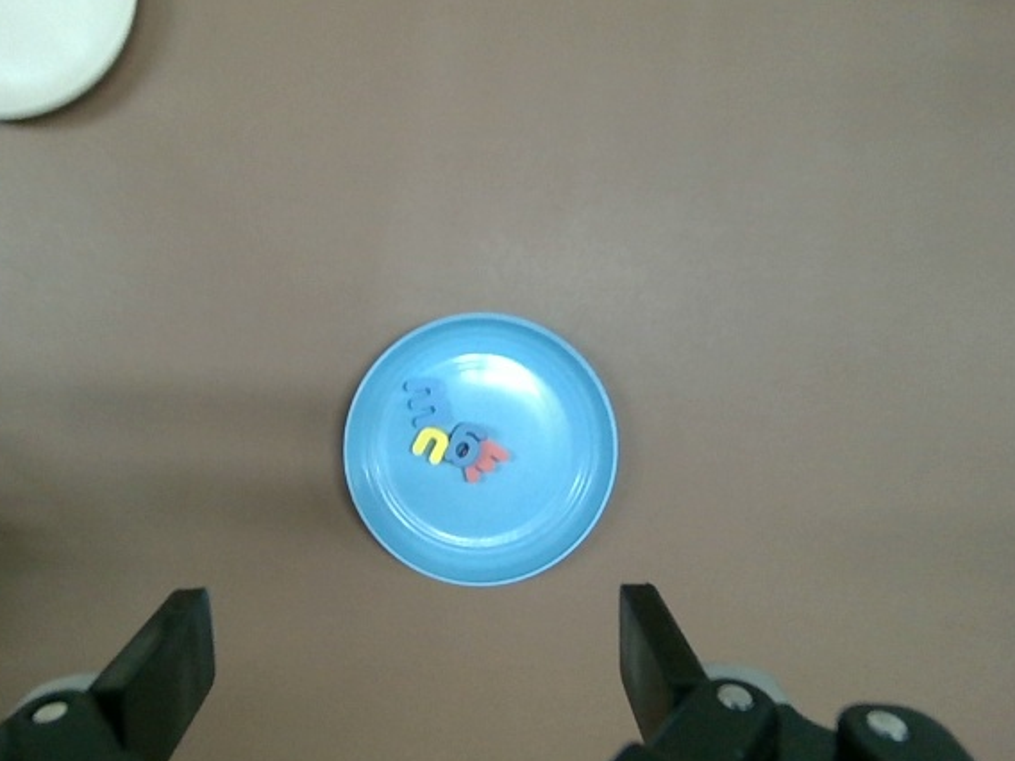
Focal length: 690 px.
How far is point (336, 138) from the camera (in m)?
0.52
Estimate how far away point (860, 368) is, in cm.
53.0
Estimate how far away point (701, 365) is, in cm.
52.7
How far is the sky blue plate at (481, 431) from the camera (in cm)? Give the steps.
Actual span: about 19.7 cm
Opposite edges: (345, 450), (617, 450)
Span in pixels = 617 - 345 = 272 px
Depth = focal length * actual span / span in pixels = 690 * 19.7 / 272 = 50.0 cm
